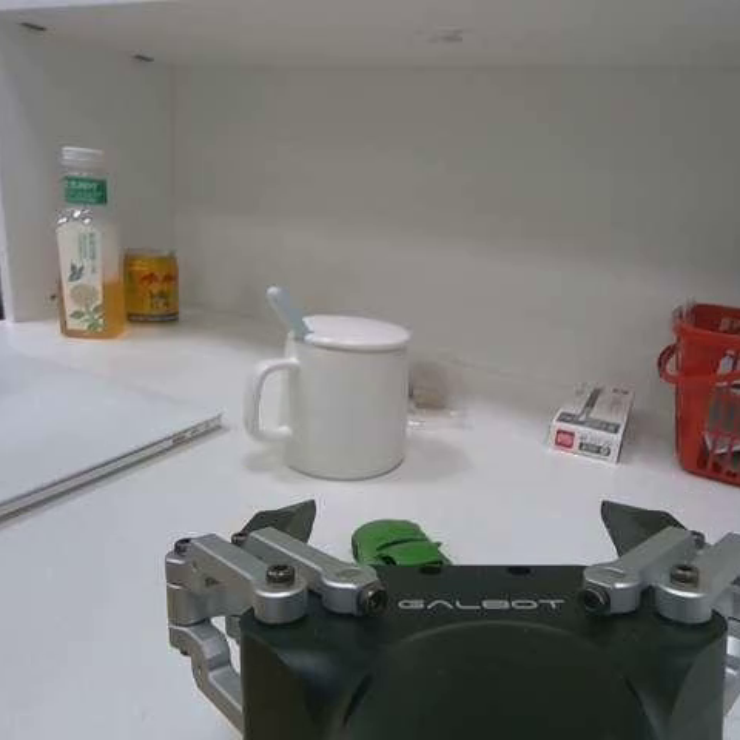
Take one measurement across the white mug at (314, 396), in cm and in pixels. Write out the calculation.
True span ≈ 10.9 cm
Edge pixels: (246, 395), (407, 399)
Span in the image = √((407 − 246)² + (399 − 395)²) = 161 px
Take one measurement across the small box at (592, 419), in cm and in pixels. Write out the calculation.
True span ≈ 5.6 cm
Edge pixels: (559, 411), (624, 427)
Span in the image = √((624 − 559)² + (427 − 411)²) = 67 px
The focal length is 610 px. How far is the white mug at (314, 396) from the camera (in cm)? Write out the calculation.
Depth = focal length × true span / span in the image = 610 × 10.9 / 161 = 41.3 cm
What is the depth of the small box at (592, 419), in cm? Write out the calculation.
Depth = focal length × true span / span in the image = 610 × 5.6 / 67 = 51.0 cm
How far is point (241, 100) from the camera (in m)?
0.781
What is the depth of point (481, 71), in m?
0.633
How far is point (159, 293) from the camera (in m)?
0.738
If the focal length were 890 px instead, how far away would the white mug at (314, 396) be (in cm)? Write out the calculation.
Depth = focal length × true span / span in the image = 890 × 10.9 / 161 = 60.3 cm
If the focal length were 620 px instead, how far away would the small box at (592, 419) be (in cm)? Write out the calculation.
Depth = focal length × true span / span in the image = 620 × 5.6 / 67 = 51.8 cm
